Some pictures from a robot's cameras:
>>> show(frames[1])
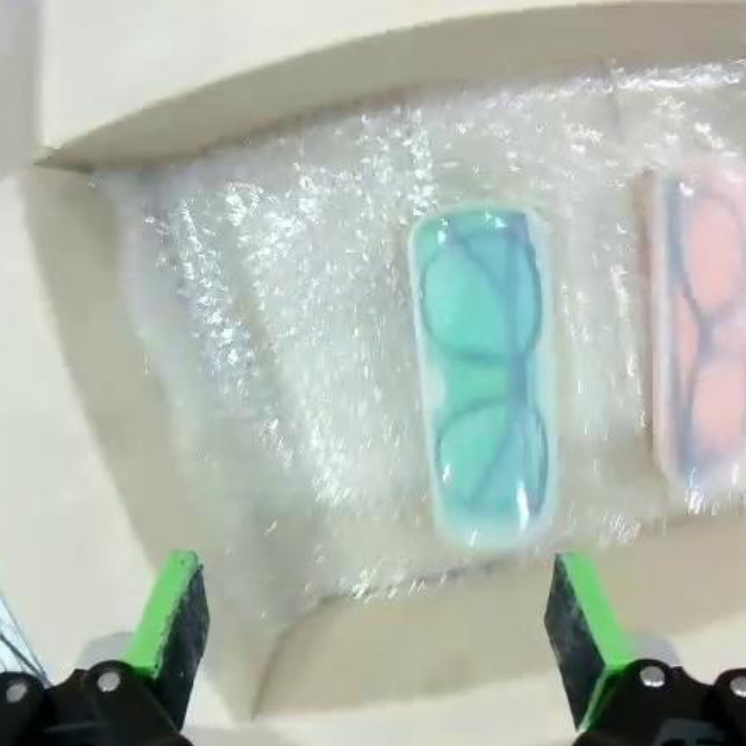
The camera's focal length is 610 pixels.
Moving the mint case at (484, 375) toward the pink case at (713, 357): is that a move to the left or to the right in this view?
right

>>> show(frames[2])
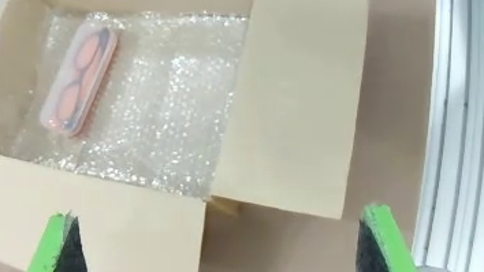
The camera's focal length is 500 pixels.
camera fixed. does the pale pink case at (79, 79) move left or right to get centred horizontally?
right

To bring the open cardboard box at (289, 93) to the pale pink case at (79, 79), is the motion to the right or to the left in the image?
left

